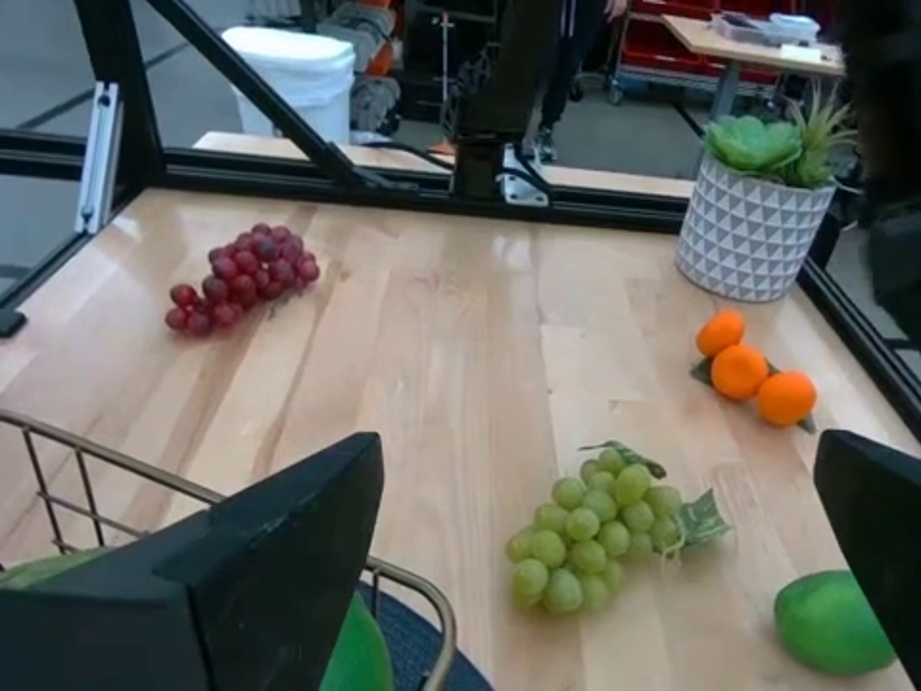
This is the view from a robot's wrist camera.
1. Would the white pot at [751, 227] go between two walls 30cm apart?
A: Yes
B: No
A
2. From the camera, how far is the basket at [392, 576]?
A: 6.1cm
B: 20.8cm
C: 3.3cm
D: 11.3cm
B
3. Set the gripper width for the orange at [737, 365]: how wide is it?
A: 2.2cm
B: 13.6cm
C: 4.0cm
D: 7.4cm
C
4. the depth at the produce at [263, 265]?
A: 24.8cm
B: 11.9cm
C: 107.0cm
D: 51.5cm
D
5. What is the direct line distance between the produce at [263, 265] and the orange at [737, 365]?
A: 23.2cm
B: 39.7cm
B
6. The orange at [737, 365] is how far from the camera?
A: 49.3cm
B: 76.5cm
A
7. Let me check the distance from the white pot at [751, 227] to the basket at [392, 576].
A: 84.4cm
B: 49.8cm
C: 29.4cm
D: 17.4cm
B
